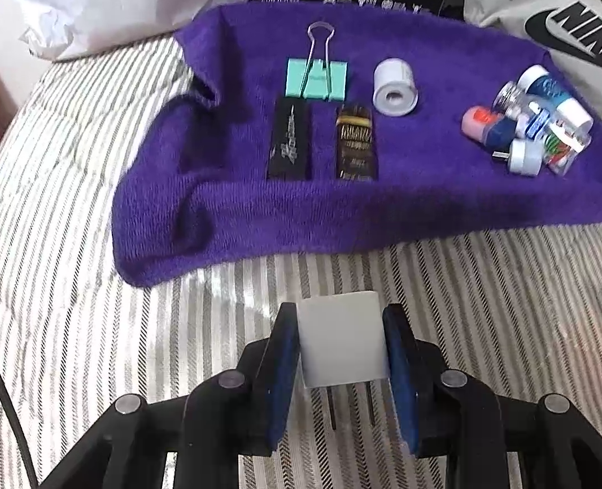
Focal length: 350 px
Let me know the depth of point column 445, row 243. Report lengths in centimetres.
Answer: Approximately 18.1 centimetres
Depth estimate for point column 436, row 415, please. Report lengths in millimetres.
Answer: Approximately 69 millimetres
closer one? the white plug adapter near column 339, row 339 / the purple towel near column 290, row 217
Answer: The white plug adapter
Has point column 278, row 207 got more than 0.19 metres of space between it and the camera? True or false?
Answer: False
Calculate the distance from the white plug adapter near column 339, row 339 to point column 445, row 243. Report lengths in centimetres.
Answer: Approximately 10.9 centimetres
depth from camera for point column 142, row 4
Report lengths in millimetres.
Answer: Approximately 222 millimetres
